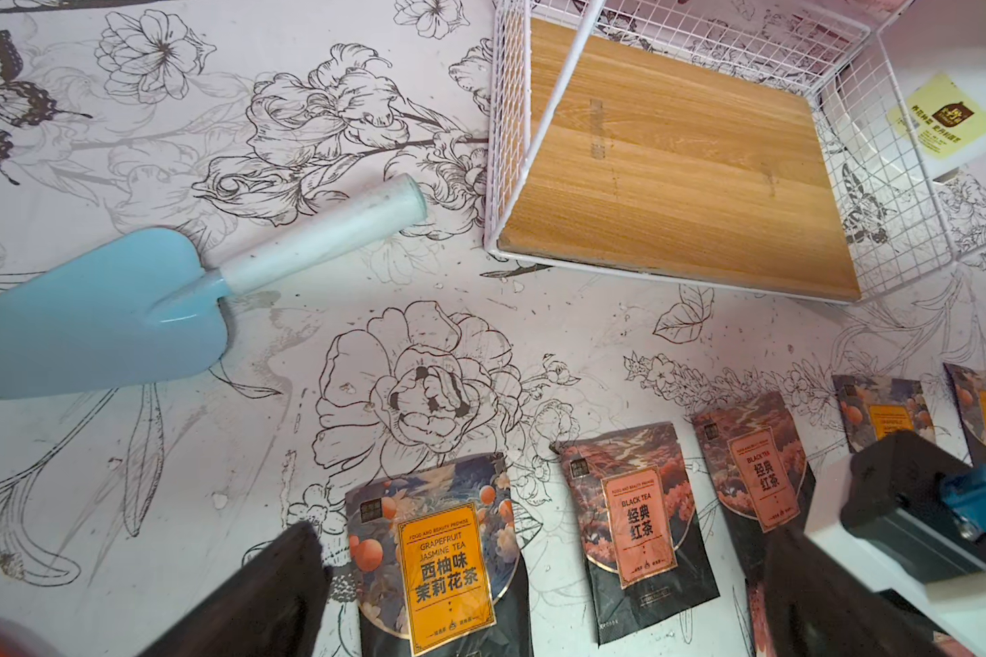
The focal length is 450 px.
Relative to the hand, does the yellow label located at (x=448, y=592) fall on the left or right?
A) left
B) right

A) left

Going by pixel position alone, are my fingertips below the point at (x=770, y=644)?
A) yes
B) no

B) no

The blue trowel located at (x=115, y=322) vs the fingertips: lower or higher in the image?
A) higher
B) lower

A) higher

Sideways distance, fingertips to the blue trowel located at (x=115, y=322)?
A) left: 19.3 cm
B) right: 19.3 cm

A) left: 19.3 cm

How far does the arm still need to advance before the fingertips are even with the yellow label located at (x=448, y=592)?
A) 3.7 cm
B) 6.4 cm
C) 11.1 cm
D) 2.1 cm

B) 6.4 cm

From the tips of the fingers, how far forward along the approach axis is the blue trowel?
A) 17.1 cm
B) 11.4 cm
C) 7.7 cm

B) 11.4 cm

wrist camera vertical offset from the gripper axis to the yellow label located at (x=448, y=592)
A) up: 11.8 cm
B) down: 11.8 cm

B) down: 11.8 cm

